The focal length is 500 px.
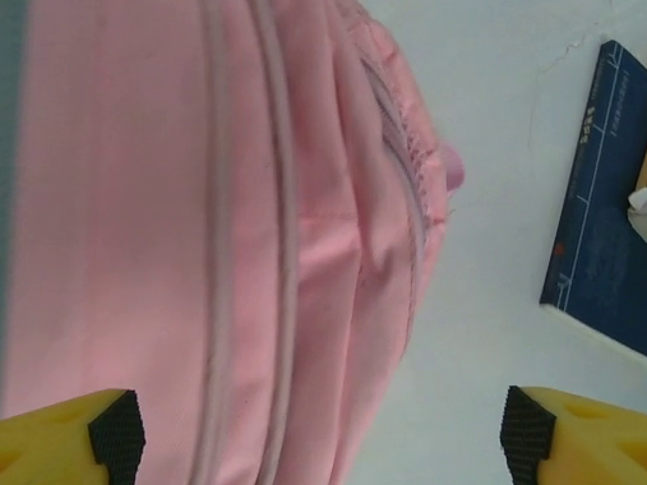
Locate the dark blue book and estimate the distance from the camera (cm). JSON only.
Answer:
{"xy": [614, 266], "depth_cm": 29.9}

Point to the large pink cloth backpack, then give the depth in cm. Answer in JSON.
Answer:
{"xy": [135, 176], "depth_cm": 13.9}

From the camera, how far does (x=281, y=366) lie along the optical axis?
158mm

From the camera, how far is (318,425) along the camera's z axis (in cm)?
16.4

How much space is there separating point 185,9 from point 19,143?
65mm

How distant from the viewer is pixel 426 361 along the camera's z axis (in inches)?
9.43

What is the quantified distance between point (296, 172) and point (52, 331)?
8.5 cm

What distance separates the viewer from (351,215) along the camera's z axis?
0.17 meters

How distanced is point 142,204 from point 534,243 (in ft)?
0.72

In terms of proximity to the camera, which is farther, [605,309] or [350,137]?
[605,309]

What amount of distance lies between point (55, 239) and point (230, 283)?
1.92 inches

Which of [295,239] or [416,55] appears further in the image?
[416,55]

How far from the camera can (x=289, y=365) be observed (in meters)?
0.16

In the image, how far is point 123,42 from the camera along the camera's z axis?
0.466 ft

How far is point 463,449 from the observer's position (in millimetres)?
245

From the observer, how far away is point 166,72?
5.78 inches

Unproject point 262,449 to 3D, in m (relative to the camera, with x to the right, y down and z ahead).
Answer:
(-0.019, 0.063, 0.154)

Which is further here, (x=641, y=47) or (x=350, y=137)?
(x=641, y=47)

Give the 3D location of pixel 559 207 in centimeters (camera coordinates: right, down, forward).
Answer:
(13.7, -2.0, 29.1)
